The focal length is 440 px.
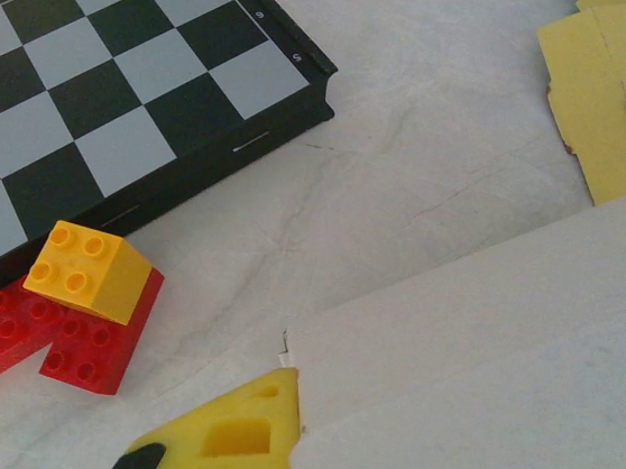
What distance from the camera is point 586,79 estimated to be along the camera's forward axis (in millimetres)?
265

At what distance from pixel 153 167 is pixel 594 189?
241mm

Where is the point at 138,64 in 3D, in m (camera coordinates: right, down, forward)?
(-0.097, -0.095, 0.241)

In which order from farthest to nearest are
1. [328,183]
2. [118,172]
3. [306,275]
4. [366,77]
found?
1. [366,77]
2. [328,183]
3. [306,275]
4. [118,172]

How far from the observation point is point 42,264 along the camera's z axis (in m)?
0.175

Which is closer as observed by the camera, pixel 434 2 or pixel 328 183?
pixel 328 183

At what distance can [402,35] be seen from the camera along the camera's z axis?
0.300 m

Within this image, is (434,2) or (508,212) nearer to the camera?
(508,212)

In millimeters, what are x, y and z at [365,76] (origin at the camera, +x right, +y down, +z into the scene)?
(34, -103, 287)

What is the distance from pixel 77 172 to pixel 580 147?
0.913ft

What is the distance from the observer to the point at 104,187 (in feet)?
0.694

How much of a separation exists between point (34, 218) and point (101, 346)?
7.0cm

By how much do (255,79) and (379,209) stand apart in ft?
0.325

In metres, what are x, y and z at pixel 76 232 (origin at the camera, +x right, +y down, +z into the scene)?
(-0.101, -0.001, 0.184)

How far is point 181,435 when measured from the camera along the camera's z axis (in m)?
0.065

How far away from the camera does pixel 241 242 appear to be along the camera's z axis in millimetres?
244

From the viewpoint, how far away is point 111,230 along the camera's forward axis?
23.2 centimetres

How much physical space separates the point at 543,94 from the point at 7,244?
1.031 feet

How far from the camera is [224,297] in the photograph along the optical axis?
232 mm

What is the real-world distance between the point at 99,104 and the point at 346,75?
5.96 inches

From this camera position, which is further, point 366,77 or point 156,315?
point 366,77

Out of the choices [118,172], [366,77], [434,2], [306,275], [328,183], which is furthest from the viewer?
[434,2]

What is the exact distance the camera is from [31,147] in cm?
22.0
